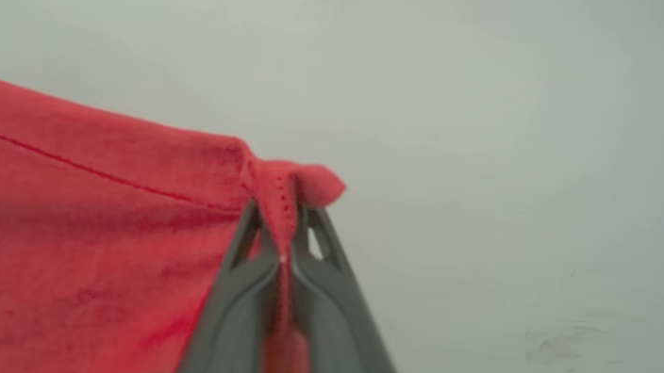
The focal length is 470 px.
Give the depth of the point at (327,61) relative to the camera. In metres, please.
around 0.436 meters

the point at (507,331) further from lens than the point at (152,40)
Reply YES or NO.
YES

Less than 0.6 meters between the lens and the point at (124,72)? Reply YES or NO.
YES

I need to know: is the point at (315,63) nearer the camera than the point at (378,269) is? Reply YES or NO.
YES

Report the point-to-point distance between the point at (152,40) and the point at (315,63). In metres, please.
around 0.170 meters

